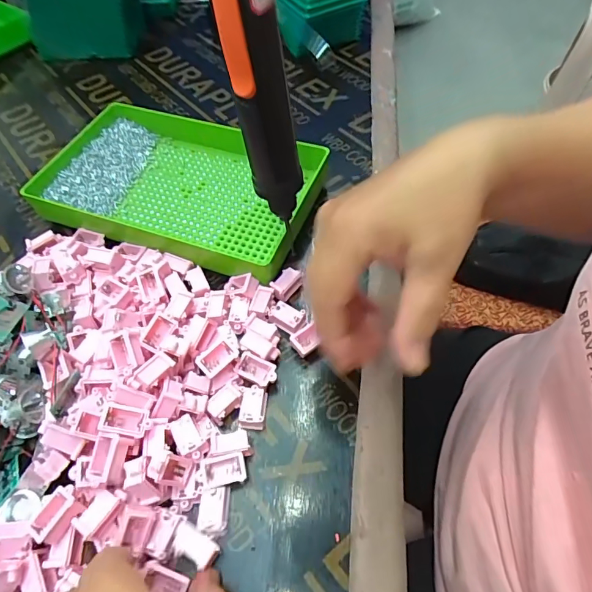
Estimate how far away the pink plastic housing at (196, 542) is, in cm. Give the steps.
Edge pixels: (175, 532), (215, 559)
Real size ≈ 2.8 cm
Apparent size = √((215 - 175)² + (559 - 532)²) = 48 px
Focal length ≈ 440 px
Distance = focal length · real size / apparent size = 440 · 2.8 / 48 = 25.7 cm
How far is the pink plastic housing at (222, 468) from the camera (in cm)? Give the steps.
Edge pixels: (197, 474), (246, 465)
Real size ≈ 3.2 cm
Apparent size = √((246 - 197)² + (474 - 465)²) = 50 px
Distance = focal length · real size / apparent size = 440 · 3.2 / 50 = 28.2 cm
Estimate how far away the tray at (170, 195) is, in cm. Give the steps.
Edge pixels: (46, 164), (306, 218)
Real size ≈ 25.3 cm
Apparent size = √((306 - 46)² + (218 - 164)²) = 266 px
Distance = focal length · real size / apparent size = 440 · 25.3 / 266 = 41.8 cm
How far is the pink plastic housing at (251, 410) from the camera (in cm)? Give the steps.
Edge pixels: (255, 385), (251, 430)
Real size ≈ 3.1 cm
Apparent size = √((255 - 251)² + (430 - 385)²) = 45 px
Distance = focal length · real size / apparent size = 440 · 3.1 / 45 = 30.3 cm
